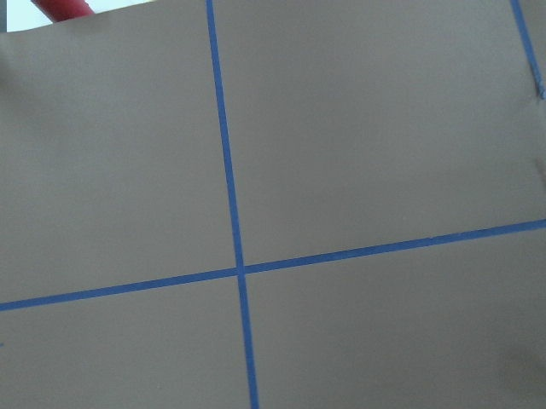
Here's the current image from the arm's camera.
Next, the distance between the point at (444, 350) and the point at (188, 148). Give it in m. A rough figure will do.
0.40
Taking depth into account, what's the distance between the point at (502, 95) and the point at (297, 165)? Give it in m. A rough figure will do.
0.27
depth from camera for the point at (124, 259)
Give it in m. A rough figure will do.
0.51
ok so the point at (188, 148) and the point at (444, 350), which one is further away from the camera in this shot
point at (188, 148)
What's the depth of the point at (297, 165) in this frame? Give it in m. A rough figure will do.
0.51
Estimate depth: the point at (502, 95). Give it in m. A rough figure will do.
0.49
